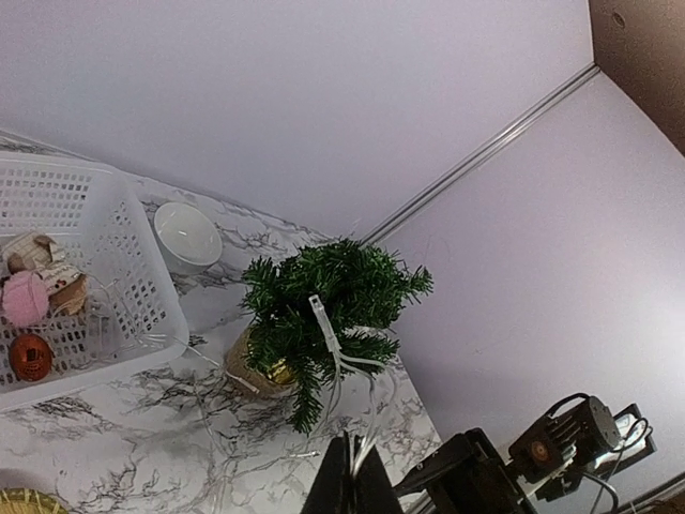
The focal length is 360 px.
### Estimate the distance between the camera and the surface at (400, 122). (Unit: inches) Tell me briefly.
Maybe 29.6 in.

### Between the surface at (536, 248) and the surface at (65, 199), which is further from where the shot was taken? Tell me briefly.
That's the surface at (536, 248).

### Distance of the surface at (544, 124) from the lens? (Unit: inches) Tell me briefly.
Maybe 33.9 in.

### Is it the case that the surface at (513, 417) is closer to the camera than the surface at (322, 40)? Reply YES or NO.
NO

